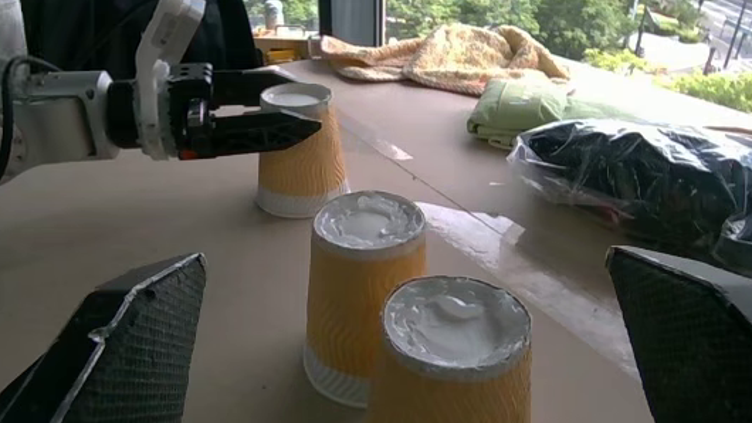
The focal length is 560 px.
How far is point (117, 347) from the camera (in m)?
0.069
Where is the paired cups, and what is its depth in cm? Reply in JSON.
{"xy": [405, 378], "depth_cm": 19.1}
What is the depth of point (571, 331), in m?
0.304
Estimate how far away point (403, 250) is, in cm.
24.8
